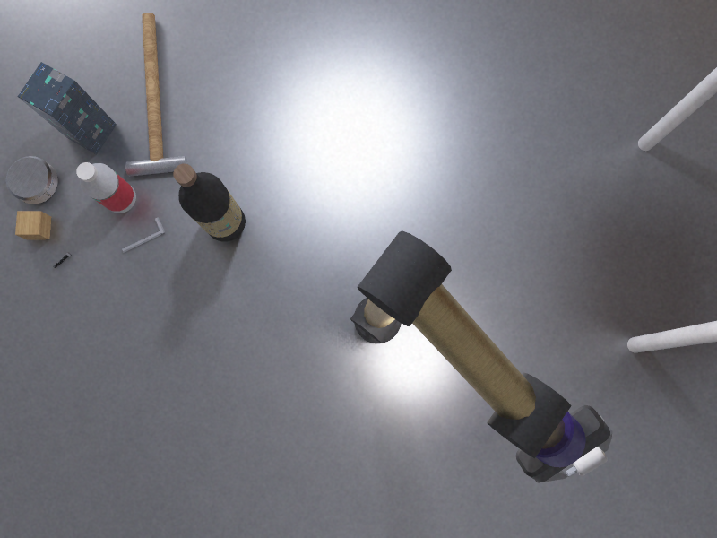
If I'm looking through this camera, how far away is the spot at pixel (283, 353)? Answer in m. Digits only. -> 1.29
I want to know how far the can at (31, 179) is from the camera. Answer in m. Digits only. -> 1.31
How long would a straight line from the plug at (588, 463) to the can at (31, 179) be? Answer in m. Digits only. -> 1.08
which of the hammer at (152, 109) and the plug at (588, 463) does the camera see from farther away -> hammer
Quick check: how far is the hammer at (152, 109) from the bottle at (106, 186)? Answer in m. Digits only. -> 0.21
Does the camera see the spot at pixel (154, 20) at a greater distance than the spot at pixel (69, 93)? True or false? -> True.
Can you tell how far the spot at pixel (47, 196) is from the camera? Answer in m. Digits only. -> 1.33
